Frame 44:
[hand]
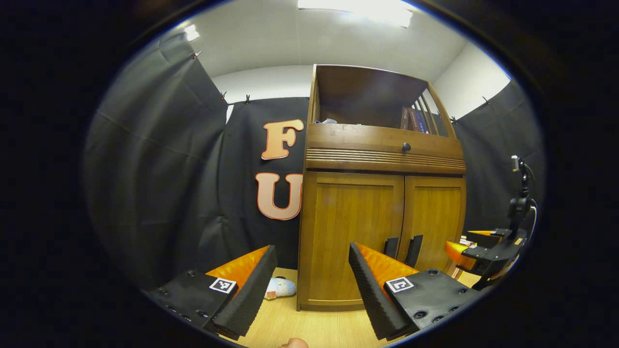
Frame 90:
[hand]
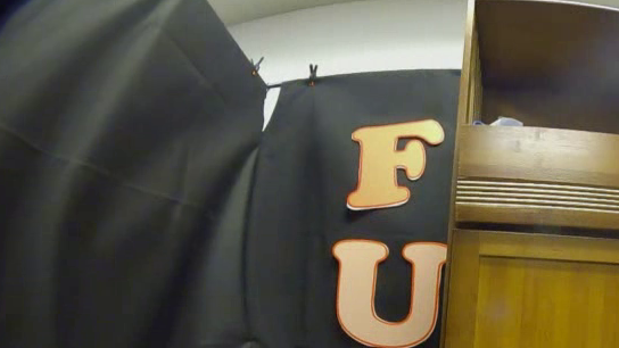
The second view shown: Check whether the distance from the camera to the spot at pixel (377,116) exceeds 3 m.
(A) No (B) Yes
(A)
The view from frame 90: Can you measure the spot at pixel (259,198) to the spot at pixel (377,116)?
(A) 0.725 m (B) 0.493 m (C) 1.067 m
(B)
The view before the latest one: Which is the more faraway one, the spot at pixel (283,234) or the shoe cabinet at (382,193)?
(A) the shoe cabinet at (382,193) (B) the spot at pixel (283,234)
(B)
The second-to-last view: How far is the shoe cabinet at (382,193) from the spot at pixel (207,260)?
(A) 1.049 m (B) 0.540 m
(A)
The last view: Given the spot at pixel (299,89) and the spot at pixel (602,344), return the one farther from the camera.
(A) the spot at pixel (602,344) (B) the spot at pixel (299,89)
(B)
